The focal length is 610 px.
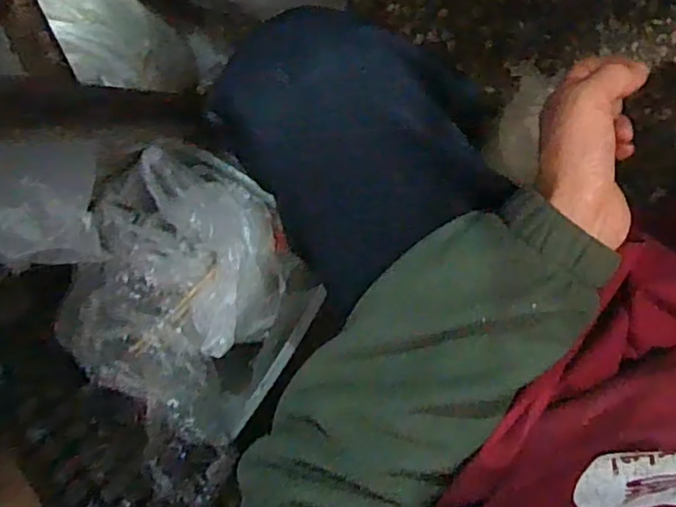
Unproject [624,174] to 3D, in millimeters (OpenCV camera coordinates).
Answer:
(420, -116, 827)

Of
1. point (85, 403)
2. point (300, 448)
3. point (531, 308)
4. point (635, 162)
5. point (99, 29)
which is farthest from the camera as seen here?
point (635, 162)

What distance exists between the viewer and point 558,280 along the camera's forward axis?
0.335 m

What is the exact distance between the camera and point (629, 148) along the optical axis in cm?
42.3

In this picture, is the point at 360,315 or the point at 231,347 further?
the point at 231,347

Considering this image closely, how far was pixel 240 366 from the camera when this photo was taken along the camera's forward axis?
25.20 inches

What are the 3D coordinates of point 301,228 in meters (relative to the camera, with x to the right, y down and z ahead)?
(-0.033, -0.030, 0.631)

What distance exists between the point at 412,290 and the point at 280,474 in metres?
0.135

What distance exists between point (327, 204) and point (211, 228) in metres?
0.117

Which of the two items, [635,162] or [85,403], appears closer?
[85,403]

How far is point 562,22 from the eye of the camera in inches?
31.27

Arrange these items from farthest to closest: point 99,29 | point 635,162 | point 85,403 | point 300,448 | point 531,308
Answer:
1. point 635,162
2. point 99,29
3. point 85,403
4. point 300,448
5. point 531,308

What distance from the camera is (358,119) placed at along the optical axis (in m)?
0.656

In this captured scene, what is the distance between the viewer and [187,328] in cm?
65.0

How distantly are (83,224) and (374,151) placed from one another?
0.961ft

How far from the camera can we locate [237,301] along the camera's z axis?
60.8 cm

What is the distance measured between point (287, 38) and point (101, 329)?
315 millimetres

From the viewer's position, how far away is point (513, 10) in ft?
2.640

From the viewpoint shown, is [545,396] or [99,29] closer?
[545,396]

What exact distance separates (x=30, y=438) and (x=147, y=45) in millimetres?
476

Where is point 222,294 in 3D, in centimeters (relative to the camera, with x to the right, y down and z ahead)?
(-10.7, 3.6, 62.4)

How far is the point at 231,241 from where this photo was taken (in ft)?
2.004

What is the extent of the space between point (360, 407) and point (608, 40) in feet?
2.185
